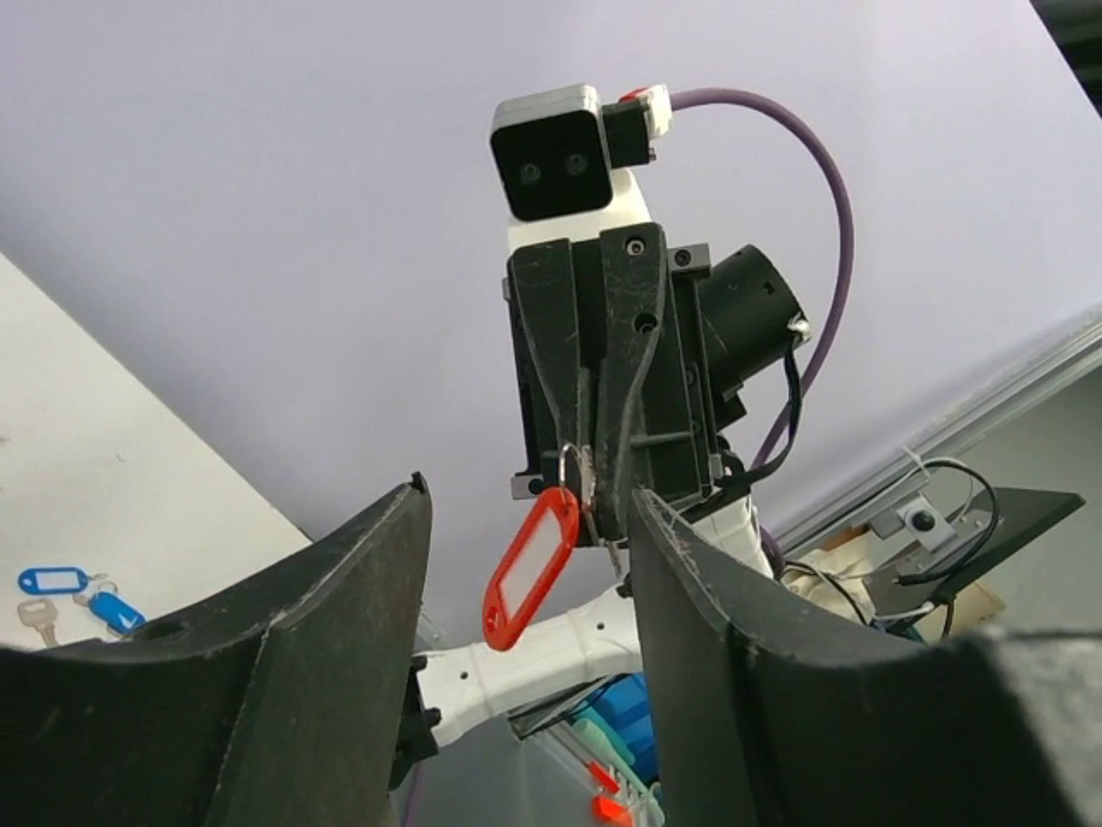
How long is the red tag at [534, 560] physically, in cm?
Around 4.2 centimetres
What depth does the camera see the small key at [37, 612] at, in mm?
Around 493 millimetres
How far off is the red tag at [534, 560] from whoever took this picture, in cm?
Around 16.8 centimetres
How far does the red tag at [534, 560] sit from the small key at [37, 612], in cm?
Around 50.6 centimetres
